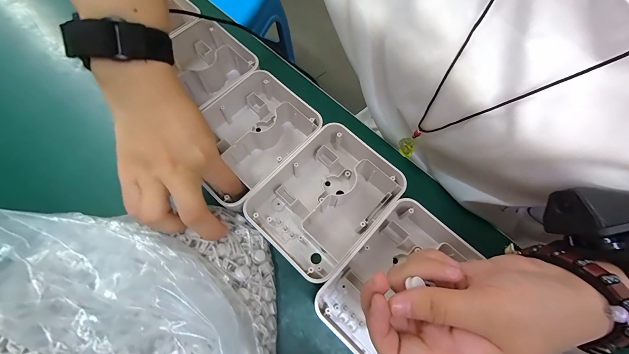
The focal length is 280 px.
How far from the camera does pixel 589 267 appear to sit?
6.28 inches

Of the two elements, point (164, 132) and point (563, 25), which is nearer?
point (563, 25)

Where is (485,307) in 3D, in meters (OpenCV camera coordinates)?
(0.086, 0.065, 0.139)

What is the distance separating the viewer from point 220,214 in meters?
0.247

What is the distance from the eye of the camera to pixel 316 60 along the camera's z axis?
1.245m

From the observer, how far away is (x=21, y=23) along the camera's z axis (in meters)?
0.360

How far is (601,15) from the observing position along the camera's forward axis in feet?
0.441

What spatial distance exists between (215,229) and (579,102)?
9.31 inches

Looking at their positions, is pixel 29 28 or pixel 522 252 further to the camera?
pixel 29 28

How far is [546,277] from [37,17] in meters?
0.599

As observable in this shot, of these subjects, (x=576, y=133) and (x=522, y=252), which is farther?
(x=522, y=252)

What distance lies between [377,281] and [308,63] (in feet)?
4.063

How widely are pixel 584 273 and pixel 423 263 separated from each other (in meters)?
0.088

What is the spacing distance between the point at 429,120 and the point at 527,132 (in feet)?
0.233

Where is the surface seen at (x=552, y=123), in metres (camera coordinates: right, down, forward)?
(0.142, -0.032, 0.165)

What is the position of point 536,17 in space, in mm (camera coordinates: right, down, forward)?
(123, -89, 153)

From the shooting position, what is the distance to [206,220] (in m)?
0.191

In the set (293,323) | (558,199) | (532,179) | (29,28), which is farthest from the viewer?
(29,28)

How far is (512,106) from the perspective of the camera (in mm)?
177

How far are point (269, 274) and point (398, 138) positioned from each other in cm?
18.2

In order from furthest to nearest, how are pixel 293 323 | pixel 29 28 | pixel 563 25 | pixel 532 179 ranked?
pixel 29 28
pixel 293 323
pixel 532 179
pixel 563 25

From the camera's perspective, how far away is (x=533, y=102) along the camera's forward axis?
0.548ft

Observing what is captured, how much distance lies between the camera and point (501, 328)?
136mm
